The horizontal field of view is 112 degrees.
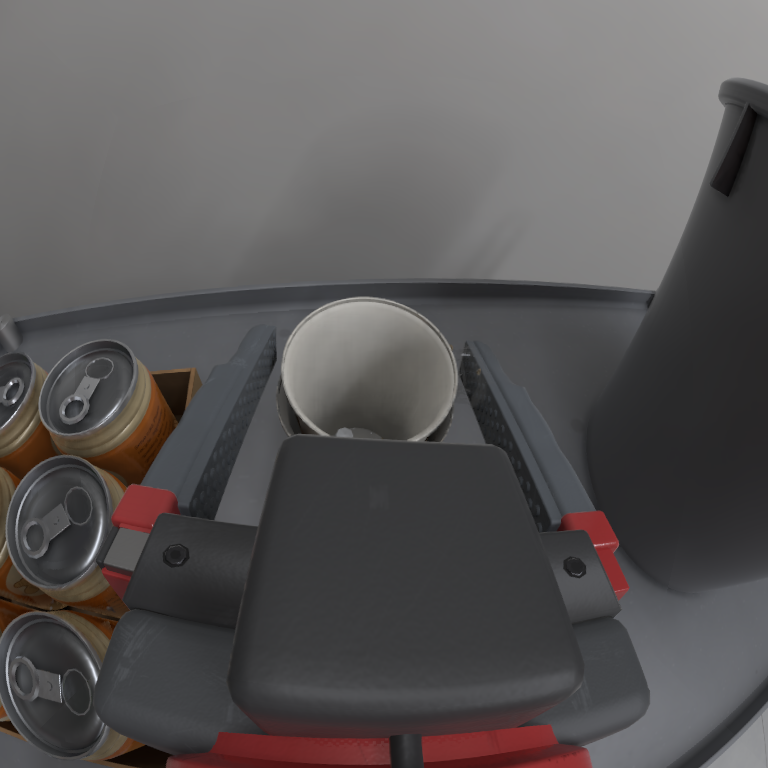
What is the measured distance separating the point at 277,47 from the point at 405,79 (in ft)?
0.617

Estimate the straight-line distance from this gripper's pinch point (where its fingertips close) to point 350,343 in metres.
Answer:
0.023

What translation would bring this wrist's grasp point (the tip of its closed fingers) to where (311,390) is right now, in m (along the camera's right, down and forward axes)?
(-0.029, 0.018, 0.019)

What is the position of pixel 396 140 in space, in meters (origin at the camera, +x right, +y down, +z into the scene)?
(0.019, -0.377, 0.529)

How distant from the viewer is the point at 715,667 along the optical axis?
0.163 m

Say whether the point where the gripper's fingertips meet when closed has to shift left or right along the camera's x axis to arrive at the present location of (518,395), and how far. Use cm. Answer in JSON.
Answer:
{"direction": "right", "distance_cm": 5.2}

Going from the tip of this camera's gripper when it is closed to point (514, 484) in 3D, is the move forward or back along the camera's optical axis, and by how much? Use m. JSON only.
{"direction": "back", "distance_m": 0.122}

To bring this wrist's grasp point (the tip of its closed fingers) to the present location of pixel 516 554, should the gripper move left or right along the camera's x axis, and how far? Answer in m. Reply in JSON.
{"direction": "right", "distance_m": 0.020}

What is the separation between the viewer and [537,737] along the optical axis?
31 millimetres

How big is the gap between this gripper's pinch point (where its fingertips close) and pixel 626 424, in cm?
16.8

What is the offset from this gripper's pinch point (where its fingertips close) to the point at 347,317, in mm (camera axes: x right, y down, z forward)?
(-11, -15, 8)

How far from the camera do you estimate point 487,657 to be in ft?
0.086

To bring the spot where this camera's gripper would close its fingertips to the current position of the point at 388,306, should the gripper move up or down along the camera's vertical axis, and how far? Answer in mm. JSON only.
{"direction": "up", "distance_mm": 20}

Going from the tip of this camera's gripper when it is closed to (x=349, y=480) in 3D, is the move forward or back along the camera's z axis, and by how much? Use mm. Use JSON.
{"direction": "back", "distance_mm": 124}

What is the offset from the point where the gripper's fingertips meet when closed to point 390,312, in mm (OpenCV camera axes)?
(9, -18, 7)

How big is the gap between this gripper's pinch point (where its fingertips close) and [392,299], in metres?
0.188

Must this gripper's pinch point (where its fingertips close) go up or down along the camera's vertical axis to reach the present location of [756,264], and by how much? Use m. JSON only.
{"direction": "up", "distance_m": 0.033}

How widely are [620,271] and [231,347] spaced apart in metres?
0.920

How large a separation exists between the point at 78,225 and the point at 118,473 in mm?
618

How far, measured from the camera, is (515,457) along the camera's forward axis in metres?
0.106
